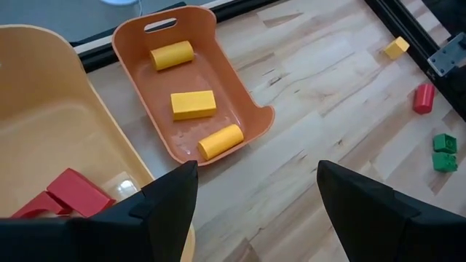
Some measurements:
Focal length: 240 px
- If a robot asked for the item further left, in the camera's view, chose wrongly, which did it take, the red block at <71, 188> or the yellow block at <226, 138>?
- the yellow block
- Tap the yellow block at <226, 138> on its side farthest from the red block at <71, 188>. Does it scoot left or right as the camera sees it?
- left
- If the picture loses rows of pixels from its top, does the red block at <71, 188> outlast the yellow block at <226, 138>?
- yes
